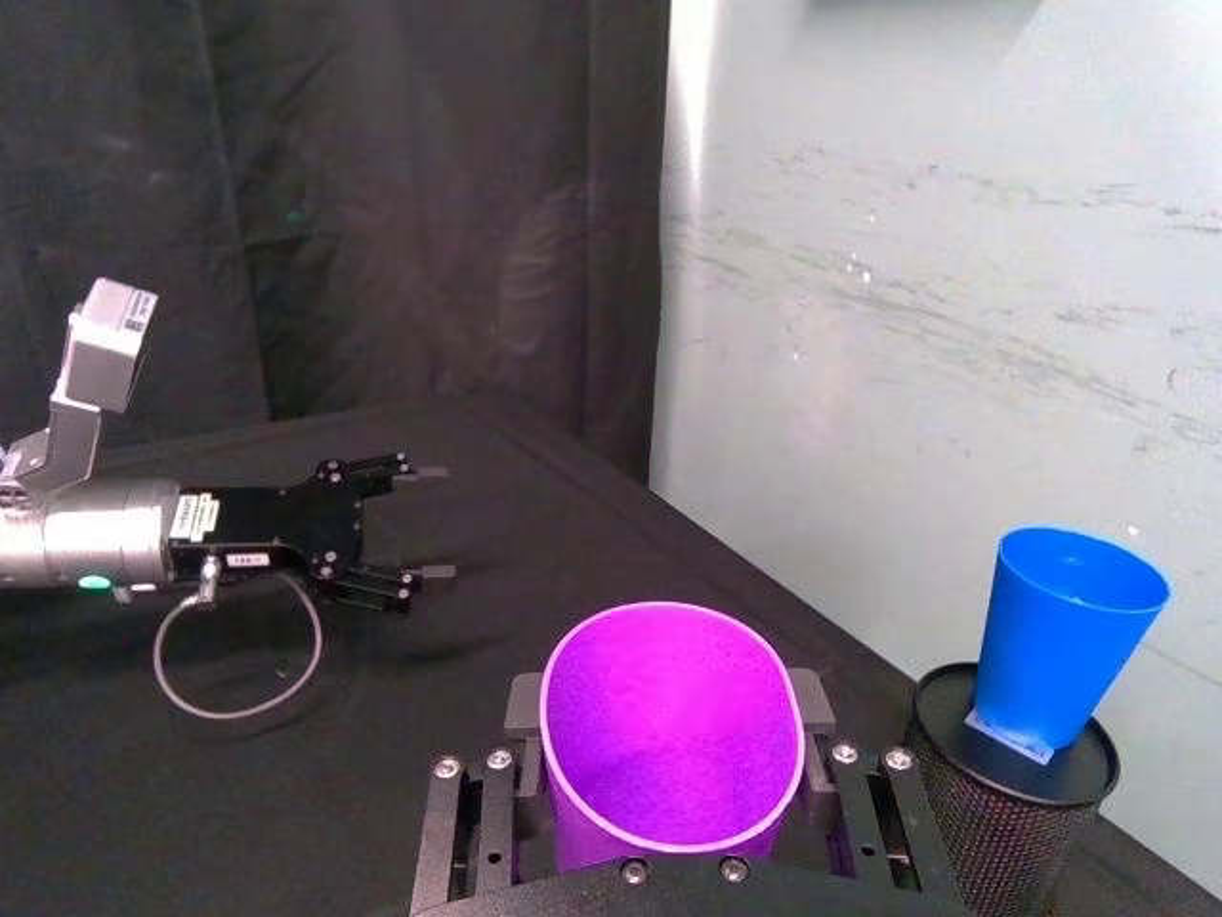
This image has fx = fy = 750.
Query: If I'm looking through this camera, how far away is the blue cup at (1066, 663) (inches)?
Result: It's 11.8 inches away.
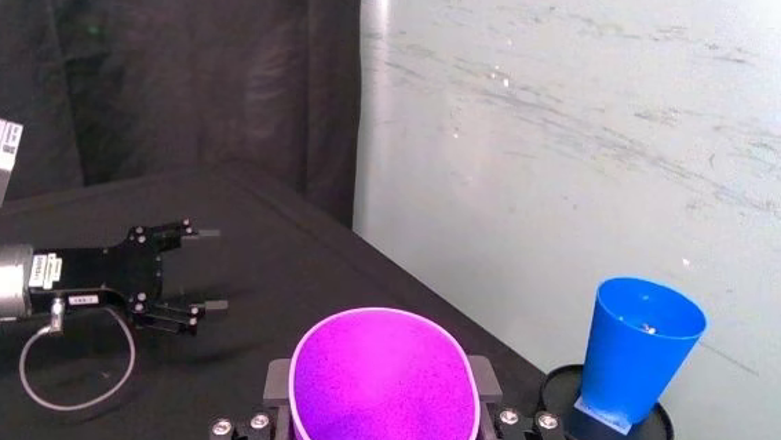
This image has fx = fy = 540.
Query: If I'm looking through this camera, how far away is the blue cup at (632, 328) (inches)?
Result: It's 12.6 inches away.
